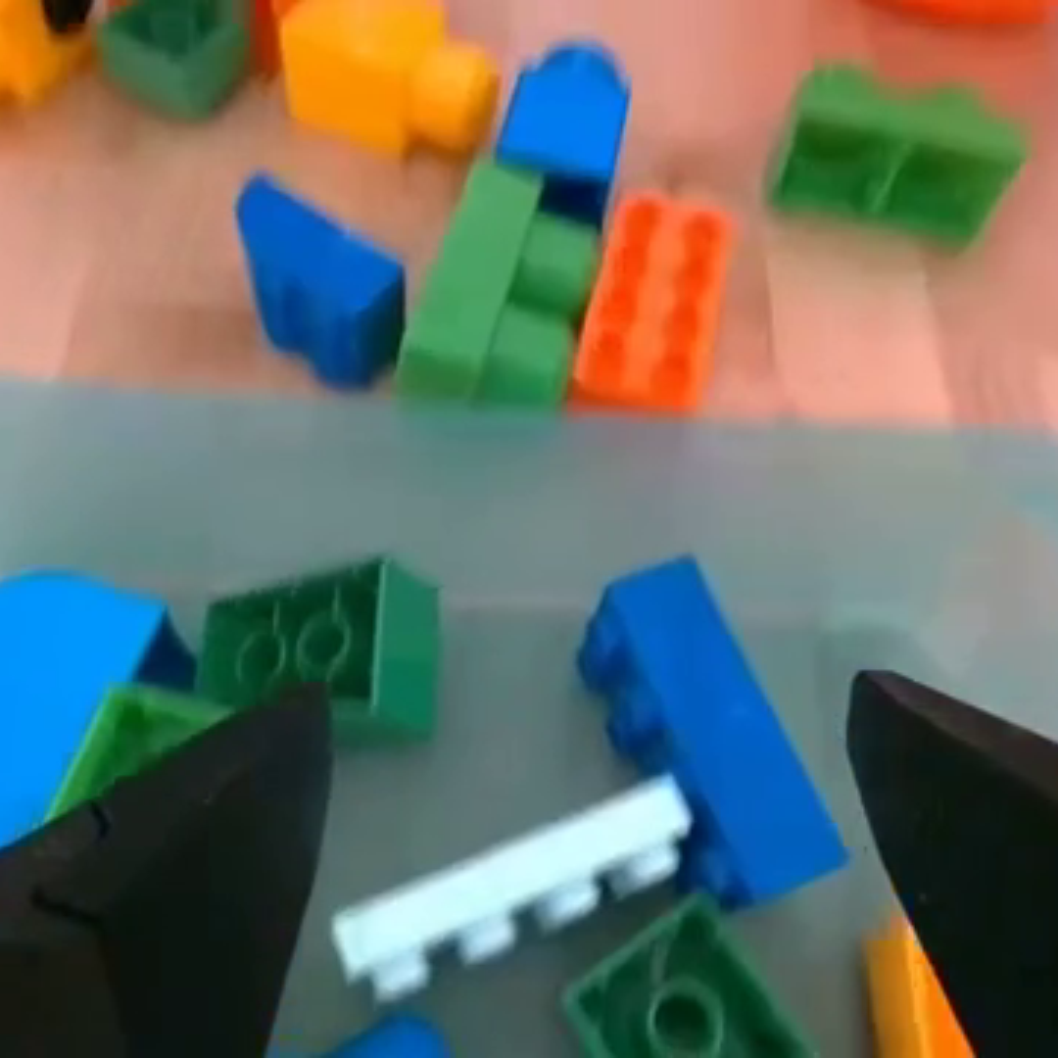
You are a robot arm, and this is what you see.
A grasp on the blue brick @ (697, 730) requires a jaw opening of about 0.028 m.
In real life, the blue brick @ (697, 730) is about 0.064 m long.
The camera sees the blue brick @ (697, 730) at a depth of 0.178 m.
